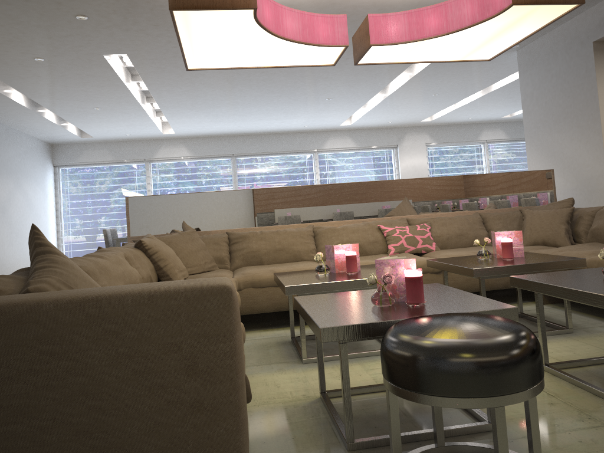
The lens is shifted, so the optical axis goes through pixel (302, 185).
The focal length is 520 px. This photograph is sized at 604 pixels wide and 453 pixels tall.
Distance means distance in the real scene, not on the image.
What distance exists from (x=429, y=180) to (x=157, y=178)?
286 inches

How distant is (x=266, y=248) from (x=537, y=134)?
3.61 m

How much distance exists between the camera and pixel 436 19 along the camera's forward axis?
3538mm

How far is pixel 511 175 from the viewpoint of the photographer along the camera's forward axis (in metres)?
4.69

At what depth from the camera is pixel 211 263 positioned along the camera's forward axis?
3.82 metres

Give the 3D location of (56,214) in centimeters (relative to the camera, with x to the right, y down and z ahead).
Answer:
(-486, 59, 1033)

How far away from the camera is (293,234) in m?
4.09

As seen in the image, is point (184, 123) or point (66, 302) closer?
point (66, 302)

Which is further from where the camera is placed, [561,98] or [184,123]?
[184,123]

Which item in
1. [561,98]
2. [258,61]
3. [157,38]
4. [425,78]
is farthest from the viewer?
[425,78]

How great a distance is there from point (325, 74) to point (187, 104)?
226 cm

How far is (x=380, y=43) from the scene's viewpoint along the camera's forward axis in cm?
362

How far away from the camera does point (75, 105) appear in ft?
23.7

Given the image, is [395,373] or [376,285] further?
[376,285]

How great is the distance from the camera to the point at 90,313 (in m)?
1.11

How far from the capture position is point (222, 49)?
3.51 m

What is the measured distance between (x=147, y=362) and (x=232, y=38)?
2551 mm

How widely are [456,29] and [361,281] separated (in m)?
1.85

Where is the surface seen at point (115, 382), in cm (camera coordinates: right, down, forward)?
(-40, 42, 111)

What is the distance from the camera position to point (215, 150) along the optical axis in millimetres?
10760

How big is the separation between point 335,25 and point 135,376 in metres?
2.96

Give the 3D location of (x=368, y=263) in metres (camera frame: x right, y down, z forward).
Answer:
(0.46, 0.55, 3.63)

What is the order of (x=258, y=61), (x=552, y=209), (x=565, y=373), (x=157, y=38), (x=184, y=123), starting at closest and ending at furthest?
(x=565, y=373), (x=258, y=61), (x=552, y=209), (x=157, y=38), (x=184, y=123)
